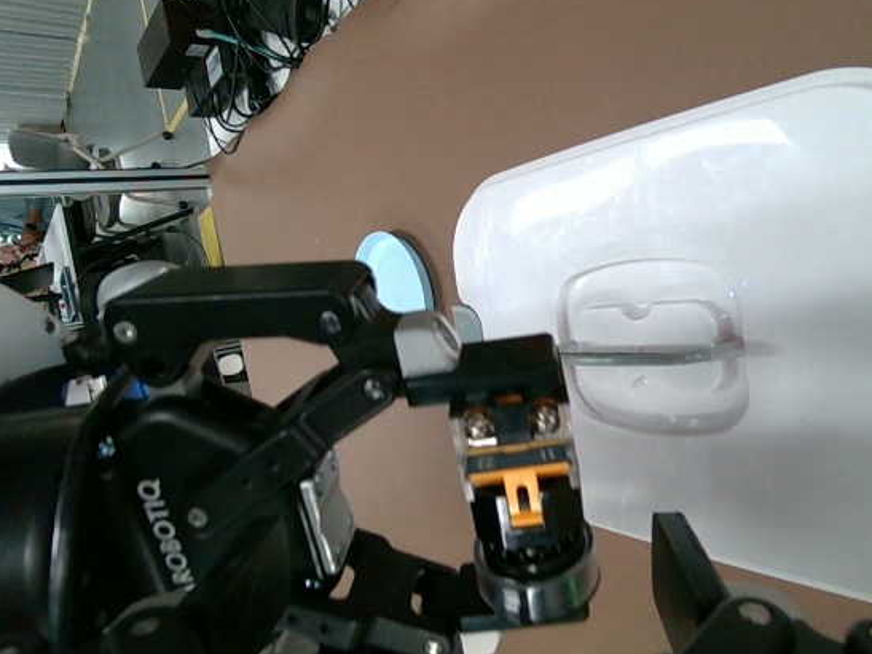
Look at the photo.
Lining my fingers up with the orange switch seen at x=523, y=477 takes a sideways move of 1.4 cm right.
